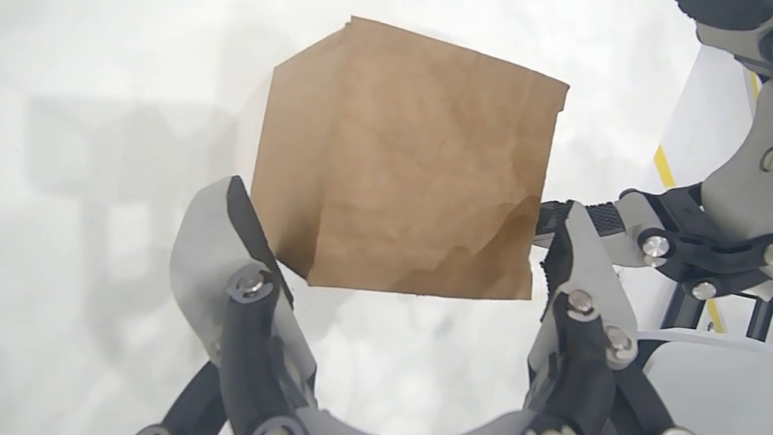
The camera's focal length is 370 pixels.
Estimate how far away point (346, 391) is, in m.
0.212
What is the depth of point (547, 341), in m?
0.085
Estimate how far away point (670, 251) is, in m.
0.149
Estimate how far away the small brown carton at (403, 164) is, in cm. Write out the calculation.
True size ≈ 7.9 cm
Opposite edges: (381, 291), (427, 37)
Size in the image = √((427 − 381)² + (291 − 37)²) = 258 px
Distance from the camera = focal length × true size / size in the image = 370 × 7.9 / 258 = 11.3 cm
